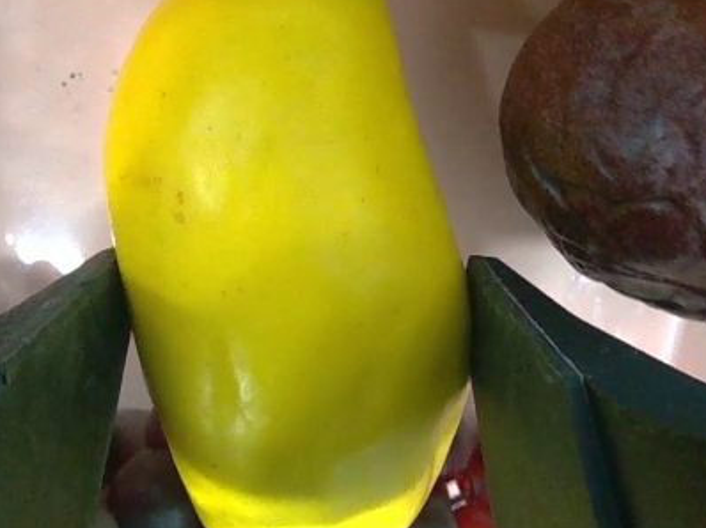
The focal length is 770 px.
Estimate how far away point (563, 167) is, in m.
0.131
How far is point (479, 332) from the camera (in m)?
0.130
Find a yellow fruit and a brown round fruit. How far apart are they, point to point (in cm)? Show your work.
Yellow fruit: at (286, 231), depth ≈ 11.8 cm
Brown round fruit: at (676, 142), depth ≈ 11.8 cm
Gap in the image plane ≈ 6.2 cm
Depth gap = 11.8 − 11.8 = 0.0 cm
Distance = √(gap in the image plane² + depth gap²) = √(6.2² + 0.0²) = 6.2 cm
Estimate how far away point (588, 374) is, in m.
0.084
